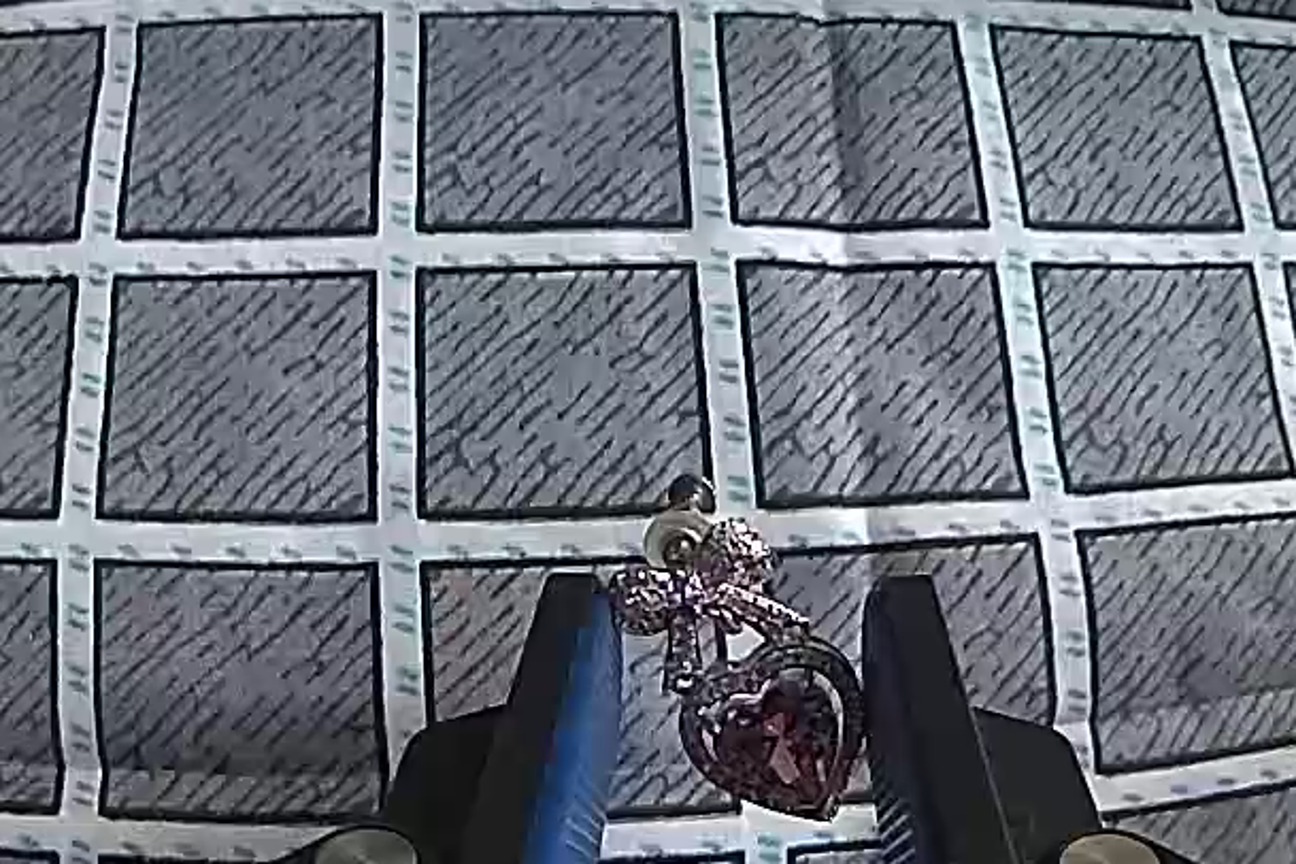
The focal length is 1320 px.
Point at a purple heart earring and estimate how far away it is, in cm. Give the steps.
Position in the image: (762, 696)
Endpoints: (645, 533), (838, 811)
Span in pixels = √((838 - 645)² + (811 - 533)²) = 338 px
Real span ≈ 3.4 cm
Depth = focal length · real span / span in pixels = 1320 · 3.4 / 338 = 13.3 cm
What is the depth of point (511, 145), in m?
0.18
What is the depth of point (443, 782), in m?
0.09
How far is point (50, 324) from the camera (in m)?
0.16
